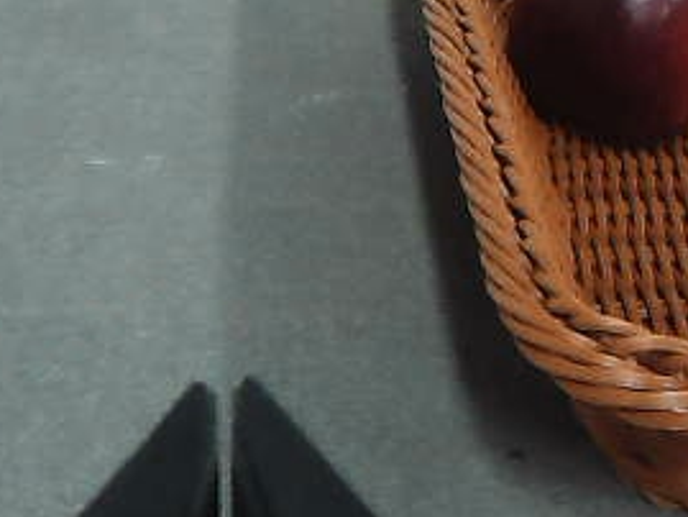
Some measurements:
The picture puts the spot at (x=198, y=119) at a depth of 15.1 inches.
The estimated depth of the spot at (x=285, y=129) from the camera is 14.9 inches.
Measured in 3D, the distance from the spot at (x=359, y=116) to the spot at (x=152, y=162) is 2.8 inches.
